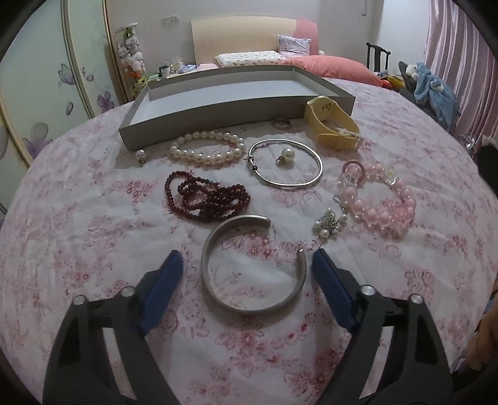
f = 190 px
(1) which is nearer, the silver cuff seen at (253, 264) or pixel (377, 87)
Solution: silver cuff seen at (253, 264)
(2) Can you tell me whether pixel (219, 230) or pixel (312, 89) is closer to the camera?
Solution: pixel (219, 230)
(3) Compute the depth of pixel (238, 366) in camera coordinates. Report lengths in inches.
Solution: 3.1
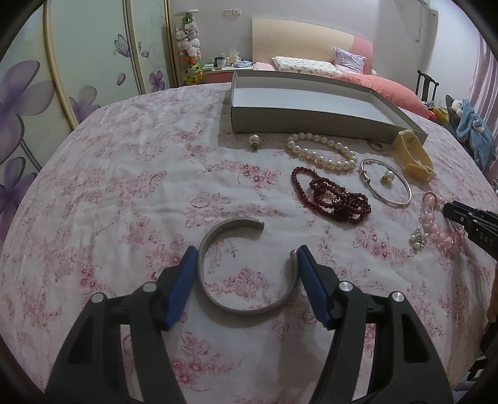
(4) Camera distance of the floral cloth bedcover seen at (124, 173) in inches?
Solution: 7.0
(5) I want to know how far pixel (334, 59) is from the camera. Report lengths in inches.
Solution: 60.5
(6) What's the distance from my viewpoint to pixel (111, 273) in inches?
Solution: 4.3
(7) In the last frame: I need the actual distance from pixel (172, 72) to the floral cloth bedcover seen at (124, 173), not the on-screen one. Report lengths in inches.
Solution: 82.2
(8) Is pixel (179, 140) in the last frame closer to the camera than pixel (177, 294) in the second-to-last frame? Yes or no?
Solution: No
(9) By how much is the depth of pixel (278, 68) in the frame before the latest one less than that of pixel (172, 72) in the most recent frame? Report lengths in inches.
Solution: 49.2
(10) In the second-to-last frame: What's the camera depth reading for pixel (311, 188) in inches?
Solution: 6.1
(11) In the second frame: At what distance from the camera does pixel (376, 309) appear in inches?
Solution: 2.3
